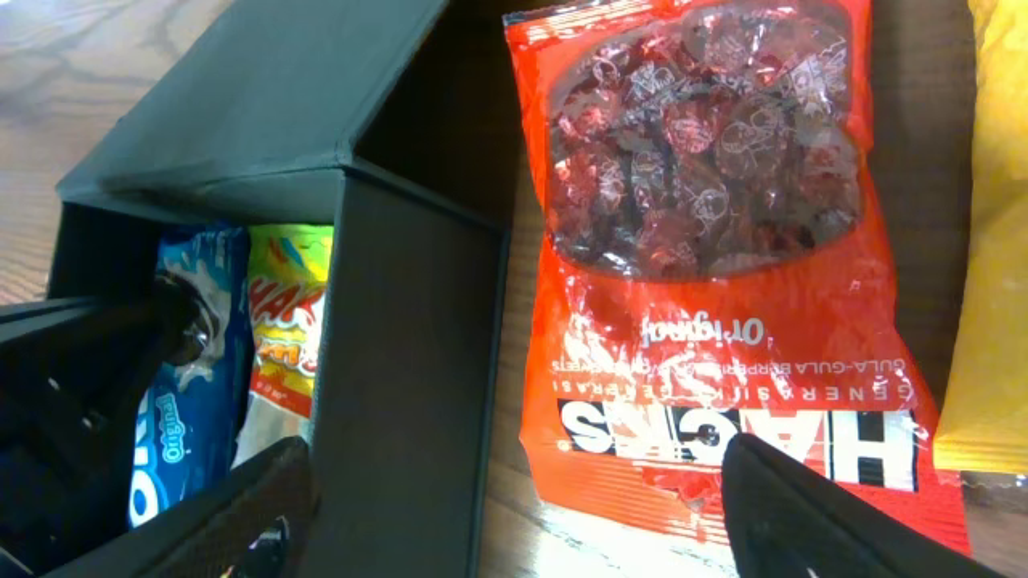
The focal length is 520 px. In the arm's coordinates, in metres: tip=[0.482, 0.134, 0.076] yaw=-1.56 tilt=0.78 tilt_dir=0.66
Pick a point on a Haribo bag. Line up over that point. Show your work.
Haribo bag: at (715, 336)
Going straight down, the gripper lands at: (627, 440)
Gap right in the image ≈ 0.027 m
Gap up in the image ≈ 0.029 m
Image right, in the arm's axes = (cos(yaw), sin(yaw)) = (cos(-1.56), sin(-1.56)) = (0.011, -1.000)
Image up, in the arm's axes = (-sin(yaw), cos(yaw)) = (1.000, 0.011)
Move = gap right · image right + gap up · image up = 0.027 · (0.011, -1.000) + 0.029 · (1.000, 0.011) = (0.029, -0.027) m
Target = tip + move = (0.482, 0.134) + (0.029, -0.027) = (0.511, 0.107) m
Length of the move = √(0.029² + (-0.027)²) = 0.040 m
Already lined up (within 0.02 m)? 0.040 ≥ 0.02, so no
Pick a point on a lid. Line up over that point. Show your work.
Lid: at (262, 105)
Going straight down, the gripper lands at: (627, 440)
Gap right in the image ≈ -0.117 m
Gap up in the image ≈ 0.115 m
Image right, in the arm's axes = (cos(yaw), sin(yaw)) = (cos(-1.56), sin(-1.56)) = (0.011, -1.000)
Image up, in the arm's axes = (-sin(yaw), cos(yaw)) = (1.000, 0.011)
Move = gap right · image right + gap up · image up = -0.117 · (0.011, -1.000) + 0.115 · (1.000, 0.011) = (0.114, 0.118) m
Target = tip + move = (0.482, 0.134) + (0.114, 0.118) = (0.596, 0.252) m
Length of the move = √(0.114² + 0.118²) = 0.164 m
Already lined up (within 0.02 m)? 0.164 ≥ 0.02, so no
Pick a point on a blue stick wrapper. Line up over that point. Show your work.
Blue stick wrapper: at (190, 402)
Going straight down, the gripper lands at: (627, 440)
Gap right in the image ≈ -0.201 m
Gap up in the image ≈ 0.005 m
Image right, in the arm's axes = (cos(yaw), sin(yaw)) = (cos(-1.56), sin(-1.56)) = (0.011, -1.000)
Image up, in the arm's axes = (-sin(yaw), cos(yaw)) = (1.000, 0.011)
Move = gap right · image right + gap up · image up = -0.201 · (0.011, -1.000) + 0.005 · (1.000, 0.011) = (0.003, 0.201) m
Target = tip + move = (0.482, 0.134) + (0.003, 0.201) = (0.485, 0.335) m
Length of the move = √(0.003² + 0.201²) = 0.201 m
Already lined up (within 0.02 m)? 0.201 ≥ 0.02, so no
